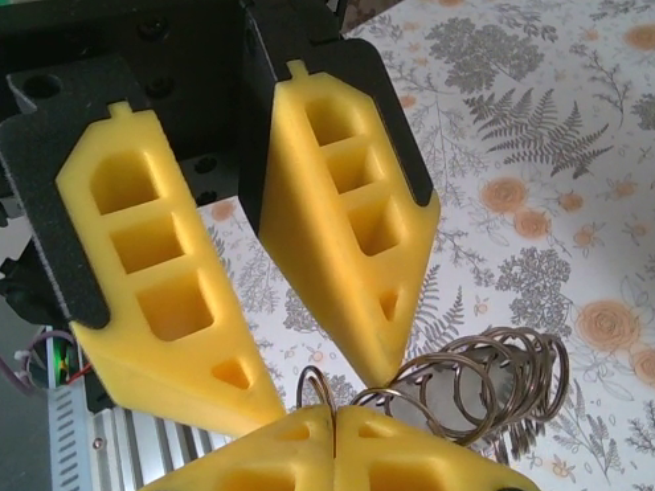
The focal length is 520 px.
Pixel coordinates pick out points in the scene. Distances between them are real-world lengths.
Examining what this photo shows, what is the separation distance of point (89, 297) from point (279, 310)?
16.08 inches

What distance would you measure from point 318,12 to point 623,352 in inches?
14.13

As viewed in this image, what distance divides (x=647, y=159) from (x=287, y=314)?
0.348 m

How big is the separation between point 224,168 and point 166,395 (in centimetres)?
7.9

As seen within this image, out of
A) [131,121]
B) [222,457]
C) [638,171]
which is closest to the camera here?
[222,457]

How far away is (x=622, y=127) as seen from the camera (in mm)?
472

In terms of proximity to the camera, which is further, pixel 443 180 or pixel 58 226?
pixel 443 180

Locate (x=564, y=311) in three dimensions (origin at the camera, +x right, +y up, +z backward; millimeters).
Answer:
(184, -51, -401)

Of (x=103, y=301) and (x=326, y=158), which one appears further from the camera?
(x=326, y=158)

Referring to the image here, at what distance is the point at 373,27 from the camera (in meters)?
0.685

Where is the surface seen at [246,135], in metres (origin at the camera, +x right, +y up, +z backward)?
(-0.021, 0.028, -0.133)

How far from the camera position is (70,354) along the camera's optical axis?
54.8cm

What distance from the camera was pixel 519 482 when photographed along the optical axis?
2.56 inches

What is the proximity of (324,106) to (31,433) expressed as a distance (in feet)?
1.765

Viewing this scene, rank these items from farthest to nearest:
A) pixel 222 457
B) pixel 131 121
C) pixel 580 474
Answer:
pixel 580 474, pixel 131 121, pixel 222 457

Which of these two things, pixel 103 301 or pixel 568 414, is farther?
pixel 568 414

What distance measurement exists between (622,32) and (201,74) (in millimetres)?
567

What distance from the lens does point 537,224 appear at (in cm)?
44.8

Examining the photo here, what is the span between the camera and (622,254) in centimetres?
40.9

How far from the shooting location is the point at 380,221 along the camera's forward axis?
0.112 metres

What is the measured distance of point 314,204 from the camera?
106mm

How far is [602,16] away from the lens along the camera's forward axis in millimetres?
558

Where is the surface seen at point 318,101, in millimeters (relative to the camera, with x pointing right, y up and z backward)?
(-2, 30, -108)
